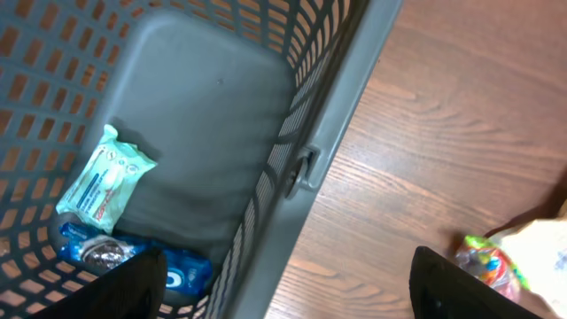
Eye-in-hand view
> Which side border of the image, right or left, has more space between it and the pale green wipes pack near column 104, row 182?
right
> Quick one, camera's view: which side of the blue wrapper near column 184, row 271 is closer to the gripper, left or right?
right
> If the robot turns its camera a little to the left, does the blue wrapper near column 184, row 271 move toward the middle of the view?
yes
